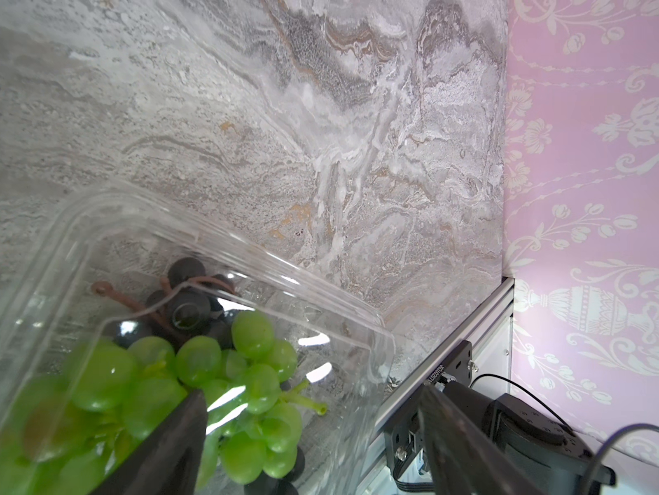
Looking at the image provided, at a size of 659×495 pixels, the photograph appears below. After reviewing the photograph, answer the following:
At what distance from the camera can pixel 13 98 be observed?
0.101 meters

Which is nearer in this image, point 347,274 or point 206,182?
point 206,182

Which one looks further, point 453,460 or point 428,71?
point 428,71

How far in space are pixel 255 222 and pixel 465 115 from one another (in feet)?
1.030

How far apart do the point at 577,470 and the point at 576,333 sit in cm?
35.1

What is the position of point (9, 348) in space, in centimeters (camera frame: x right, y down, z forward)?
(-13.4, 4.0, 10.8)

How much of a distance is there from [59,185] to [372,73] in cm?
22.6

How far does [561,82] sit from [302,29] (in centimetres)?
46.9

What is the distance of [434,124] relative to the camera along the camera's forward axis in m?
0.310

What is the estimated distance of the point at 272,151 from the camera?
0.591ft

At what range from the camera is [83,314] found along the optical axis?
0.405ft

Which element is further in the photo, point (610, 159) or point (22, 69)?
point (610, 159)

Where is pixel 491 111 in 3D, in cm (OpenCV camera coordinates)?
(22.9, -18.2, 40.7)

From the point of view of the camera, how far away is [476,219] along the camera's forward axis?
412 mm

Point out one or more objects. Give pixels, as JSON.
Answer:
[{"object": "clear plastic container", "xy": [367, 339]}]

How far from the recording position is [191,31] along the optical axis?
14.0 cm

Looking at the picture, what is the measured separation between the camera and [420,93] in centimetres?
28.6

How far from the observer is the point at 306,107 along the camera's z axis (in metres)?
0.194
